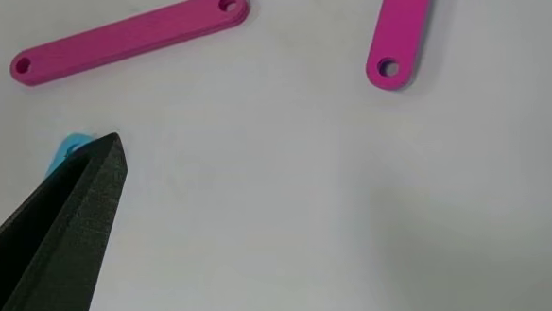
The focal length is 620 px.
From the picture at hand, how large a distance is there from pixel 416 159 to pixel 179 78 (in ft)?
0.402

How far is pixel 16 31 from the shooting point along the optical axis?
0.343 m

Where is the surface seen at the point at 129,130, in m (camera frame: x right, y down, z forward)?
(-0.071, -0.012, 0.304)

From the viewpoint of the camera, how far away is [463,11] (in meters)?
0.276

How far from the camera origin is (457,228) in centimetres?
24.8

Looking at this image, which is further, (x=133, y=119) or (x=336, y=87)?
(x=133, y=119)

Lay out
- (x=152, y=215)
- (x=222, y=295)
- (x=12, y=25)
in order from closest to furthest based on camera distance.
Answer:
(x=222, y=295) < (x=152, y=215) < (x=12, y=25)

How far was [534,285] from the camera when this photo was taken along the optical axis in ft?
0.765

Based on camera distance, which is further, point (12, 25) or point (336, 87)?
point (12, 25)

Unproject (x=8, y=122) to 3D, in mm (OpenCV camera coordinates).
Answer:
(-138, -17, 326)

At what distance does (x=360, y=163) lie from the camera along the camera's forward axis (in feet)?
0.877

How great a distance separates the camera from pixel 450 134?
10.25 inches

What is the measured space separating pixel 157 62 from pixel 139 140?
1.61 inches

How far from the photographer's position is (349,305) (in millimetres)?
250

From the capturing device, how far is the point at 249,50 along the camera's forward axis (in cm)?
30.0

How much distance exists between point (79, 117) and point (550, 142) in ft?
0.728

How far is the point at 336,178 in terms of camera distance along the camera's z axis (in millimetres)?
268

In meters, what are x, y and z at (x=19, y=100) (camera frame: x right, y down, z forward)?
(-0.133, -0.028, 0.328)

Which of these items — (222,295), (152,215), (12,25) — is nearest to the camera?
(222,295)

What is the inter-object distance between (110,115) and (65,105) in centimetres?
2.7

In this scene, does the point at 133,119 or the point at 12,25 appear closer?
the point at 133,119

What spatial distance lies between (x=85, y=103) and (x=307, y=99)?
115 mm

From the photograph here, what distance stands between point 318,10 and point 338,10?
0.40 inches
